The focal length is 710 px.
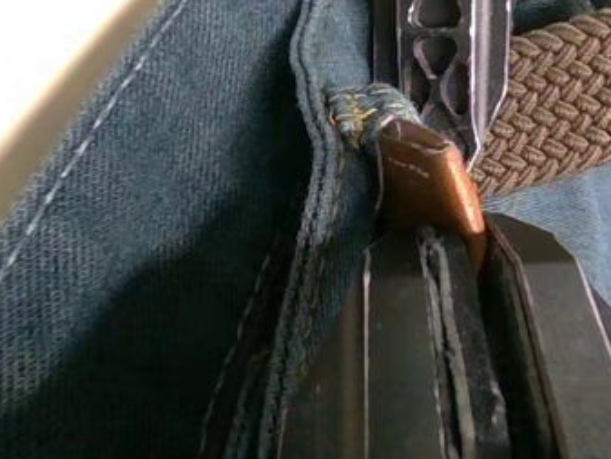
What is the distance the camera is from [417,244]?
0.272ft

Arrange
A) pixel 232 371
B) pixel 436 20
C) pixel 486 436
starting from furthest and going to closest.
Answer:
1. pixel 436 20
2. pixel 232 371
3. pixel 486 436

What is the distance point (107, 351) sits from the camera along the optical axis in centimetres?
9.9

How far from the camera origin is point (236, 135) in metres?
0.122

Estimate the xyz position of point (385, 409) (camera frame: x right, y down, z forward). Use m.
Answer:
(0.007, 0.015, 0.061)

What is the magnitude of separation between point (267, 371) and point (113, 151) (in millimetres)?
39

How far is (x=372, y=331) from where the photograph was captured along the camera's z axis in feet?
0.223

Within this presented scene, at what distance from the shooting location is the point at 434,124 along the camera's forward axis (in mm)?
140

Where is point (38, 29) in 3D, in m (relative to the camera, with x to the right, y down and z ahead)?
(-0.041, -0.031, 0.117)

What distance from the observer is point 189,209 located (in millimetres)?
113

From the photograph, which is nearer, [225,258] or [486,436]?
[486,436]

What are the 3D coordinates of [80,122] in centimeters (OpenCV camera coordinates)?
(-3.1, -1.5, 10.6)

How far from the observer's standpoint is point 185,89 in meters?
0.119

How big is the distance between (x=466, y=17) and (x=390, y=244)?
6.6 cm

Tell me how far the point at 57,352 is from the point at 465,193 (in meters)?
0.055

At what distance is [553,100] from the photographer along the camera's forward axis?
14.2cm

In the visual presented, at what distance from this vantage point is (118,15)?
0.417ft

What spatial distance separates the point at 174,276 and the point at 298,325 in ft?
0.069

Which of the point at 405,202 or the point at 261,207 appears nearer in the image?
the point at 405,202

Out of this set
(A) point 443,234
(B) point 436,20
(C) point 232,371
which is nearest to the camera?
(A) point 443,234

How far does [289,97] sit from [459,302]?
0.068 meters

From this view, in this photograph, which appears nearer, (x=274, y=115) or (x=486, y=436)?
(x=486, y=436)
